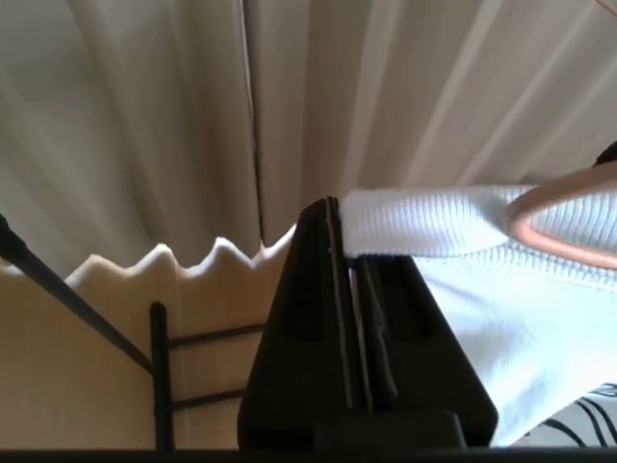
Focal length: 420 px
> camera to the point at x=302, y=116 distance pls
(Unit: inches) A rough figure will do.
33 inches.
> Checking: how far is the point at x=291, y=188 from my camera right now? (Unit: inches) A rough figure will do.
41 inches.
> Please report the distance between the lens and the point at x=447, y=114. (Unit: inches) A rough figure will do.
33 inches.
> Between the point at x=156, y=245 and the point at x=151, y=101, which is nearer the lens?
The point at x=151, y=101.
